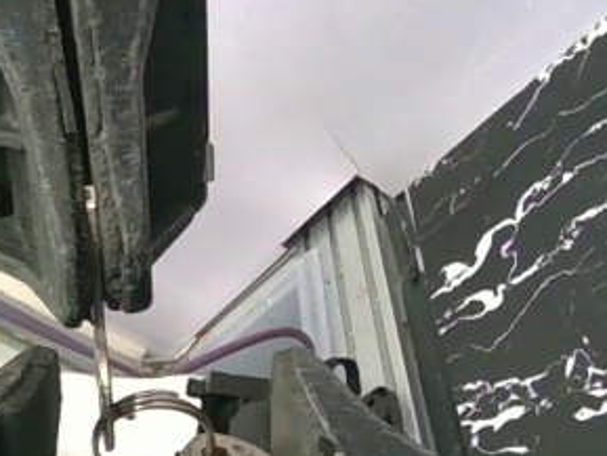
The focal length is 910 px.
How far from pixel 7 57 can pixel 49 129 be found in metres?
0.017

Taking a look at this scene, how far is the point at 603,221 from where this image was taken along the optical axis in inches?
21.97

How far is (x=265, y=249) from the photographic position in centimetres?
82.5

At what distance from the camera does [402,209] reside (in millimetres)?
732

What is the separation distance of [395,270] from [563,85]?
0.176 m

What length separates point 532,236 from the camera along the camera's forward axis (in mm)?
597

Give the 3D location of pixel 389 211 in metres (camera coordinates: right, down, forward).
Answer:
(0.067, -0.013, 0.753)

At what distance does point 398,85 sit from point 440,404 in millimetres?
265

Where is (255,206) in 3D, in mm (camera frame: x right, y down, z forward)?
(-44, -18, 794)

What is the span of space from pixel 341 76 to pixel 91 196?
1.952 ft

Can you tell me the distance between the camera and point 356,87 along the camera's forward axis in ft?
2.381

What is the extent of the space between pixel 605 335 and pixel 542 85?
225mm

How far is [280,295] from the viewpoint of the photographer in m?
0.805

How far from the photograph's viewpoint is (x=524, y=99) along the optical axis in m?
0.680

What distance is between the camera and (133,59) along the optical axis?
0.146 meters

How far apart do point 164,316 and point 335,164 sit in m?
0.235

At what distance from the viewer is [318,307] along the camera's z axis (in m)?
0.746

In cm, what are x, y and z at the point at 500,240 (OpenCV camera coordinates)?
(12.8, 0.9, 61.8)
